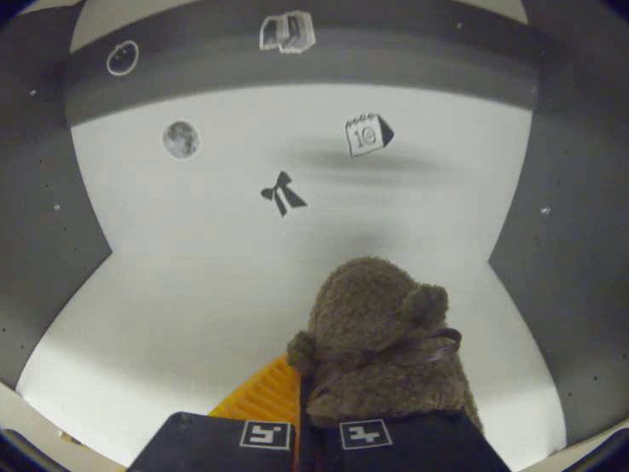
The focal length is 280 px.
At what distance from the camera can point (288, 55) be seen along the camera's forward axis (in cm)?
17.4

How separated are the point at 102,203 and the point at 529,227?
1.527 feet

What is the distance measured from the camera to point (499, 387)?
5.70 inches

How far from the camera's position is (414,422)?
6.2 cm

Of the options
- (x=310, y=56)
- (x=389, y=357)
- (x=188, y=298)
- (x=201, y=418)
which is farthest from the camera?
(x=188, y=298)

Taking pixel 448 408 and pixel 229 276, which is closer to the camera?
pixel 448 408

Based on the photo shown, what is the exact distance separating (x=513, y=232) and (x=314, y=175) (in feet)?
0.698

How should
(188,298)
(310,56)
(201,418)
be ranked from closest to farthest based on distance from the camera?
(201,418) → (310,56) → (188,298)

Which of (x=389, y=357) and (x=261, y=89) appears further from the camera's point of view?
(x=261, y=89)

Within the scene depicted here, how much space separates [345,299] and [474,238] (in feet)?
0.706

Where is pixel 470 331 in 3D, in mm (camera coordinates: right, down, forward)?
(141, 97, 204)

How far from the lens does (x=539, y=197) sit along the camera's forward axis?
0.182 metres

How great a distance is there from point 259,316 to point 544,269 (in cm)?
26.1

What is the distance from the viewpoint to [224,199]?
252 millimetres

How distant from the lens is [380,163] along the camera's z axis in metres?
0.227

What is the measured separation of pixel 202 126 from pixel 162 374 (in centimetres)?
24.1

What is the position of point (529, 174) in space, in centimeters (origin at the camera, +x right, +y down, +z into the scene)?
(20.6, -6.8, 19.5)

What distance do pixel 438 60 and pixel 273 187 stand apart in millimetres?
201

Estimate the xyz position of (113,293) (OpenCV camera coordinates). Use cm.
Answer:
(-23.2, 7.4, 24.5)

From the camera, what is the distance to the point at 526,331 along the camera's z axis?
180 millimetres

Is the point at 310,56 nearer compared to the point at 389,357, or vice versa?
the point at 389,357

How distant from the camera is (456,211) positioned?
0.813 ft

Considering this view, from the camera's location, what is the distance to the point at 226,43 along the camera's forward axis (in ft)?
0.539
